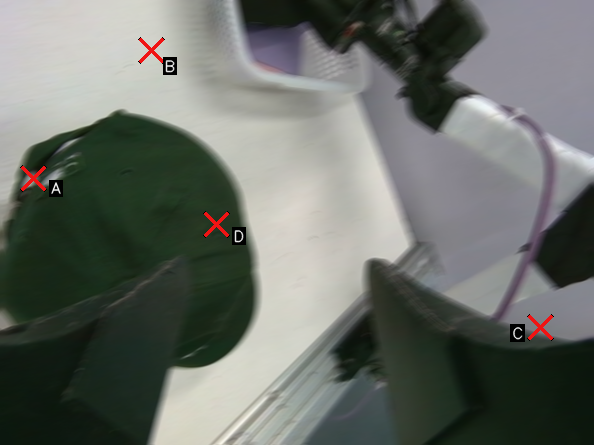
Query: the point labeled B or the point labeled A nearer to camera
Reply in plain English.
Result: Should be the point labeled A.
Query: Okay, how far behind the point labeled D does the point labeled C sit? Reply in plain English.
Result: Close to 51.9 cm.
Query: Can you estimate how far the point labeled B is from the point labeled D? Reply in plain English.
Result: Close to 36.7 cm.
